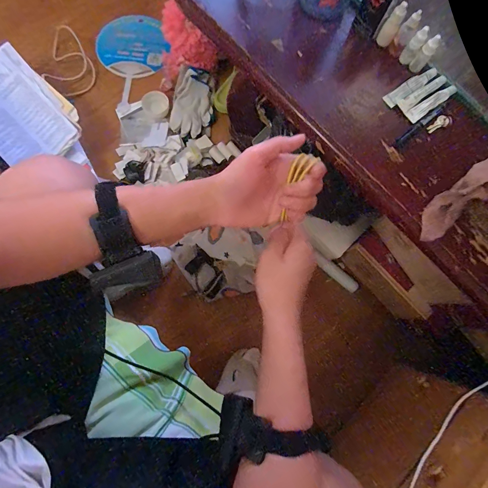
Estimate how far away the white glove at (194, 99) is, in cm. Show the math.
Opposite edges: (198, 69), (186, 140)
Actual span across the line of sight ≈ 24.1 cm
Span in the image = √((198 − 186)² + (140 − 69)²) = 72 px
Focal length ≈ 300 px
Distance = focal length × actual span / span in the image = 300 × 24.1 / 72 = 100.4 cm
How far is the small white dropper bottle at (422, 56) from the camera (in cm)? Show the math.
Opposite edges: (439, 34), (412, 72)
Actual span across the line of sight ≈ 7.5 cm
Span in the image = √((439 − 412)² + (72 − 34)²) = 47 px
Distance = focal length × actual span / span in the image = 300 × 7.5 / 47 = 47.9 cm
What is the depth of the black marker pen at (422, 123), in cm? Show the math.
Opposite edges: (393, 147), (444, 104)
Actual span across the line of sight ≈ 11.0 cm
Span in the image = √((444 − 393)² + (147 − 104)²) = 67 px
Distance = focal length × actual span / span in the image = 300 × 11.0 / 67 = 49.3 cm
